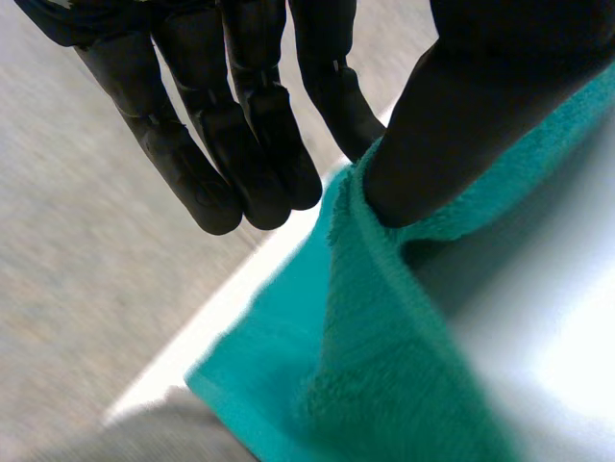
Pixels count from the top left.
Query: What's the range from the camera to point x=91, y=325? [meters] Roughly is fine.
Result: roughly 0.54 meters
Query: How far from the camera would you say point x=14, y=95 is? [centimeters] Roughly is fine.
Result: roughly 50 centimeters
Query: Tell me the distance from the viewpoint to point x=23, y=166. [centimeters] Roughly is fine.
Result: roughly 50 centimeters
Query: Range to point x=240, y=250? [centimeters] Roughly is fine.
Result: roughly 65 centimeters
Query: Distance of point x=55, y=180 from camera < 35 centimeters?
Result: no
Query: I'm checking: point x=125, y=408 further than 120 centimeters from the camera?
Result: no
